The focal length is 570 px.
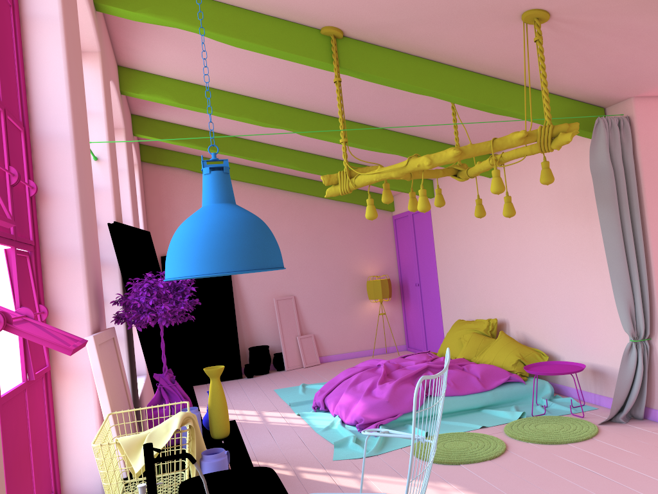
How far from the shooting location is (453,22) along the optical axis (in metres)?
4.31

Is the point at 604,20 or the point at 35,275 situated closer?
the point at 35,275

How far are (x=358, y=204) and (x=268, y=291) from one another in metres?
2.34

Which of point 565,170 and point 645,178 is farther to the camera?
point 565,170

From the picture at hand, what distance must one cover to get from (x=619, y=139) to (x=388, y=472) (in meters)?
3.52

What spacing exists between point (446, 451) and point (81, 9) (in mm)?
4489

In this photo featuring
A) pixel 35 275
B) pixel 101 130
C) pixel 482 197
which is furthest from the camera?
pixel 482 197

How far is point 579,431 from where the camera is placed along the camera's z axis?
16.5ft

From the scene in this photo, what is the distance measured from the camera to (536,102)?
5224 millimetres

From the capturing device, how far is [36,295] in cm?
263

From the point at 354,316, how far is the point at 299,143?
3779 mm

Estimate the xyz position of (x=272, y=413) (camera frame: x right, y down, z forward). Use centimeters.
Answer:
(-69, 195, 697)

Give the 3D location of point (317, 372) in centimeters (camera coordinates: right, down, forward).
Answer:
(-20, 197, 944)

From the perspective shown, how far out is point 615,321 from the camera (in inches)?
219

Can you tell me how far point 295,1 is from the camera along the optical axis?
14.3 feet

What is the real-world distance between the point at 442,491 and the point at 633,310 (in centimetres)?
247

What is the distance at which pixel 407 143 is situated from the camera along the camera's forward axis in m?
7.05

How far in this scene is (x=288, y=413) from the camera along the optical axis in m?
6.89

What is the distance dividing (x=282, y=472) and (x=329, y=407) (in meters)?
1.79

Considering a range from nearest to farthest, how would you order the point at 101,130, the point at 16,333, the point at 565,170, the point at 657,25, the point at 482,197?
the point at 16,333, the point at 657,25, the point at 101,130, the point at 565,170, the point at 482,197

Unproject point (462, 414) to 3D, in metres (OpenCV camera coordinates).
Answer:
(1.42, 1.71, 6.05)

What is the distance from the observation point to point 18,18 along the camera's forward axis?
2.73 m

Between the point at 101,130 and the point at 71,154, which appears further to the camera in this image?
the point at 101,130
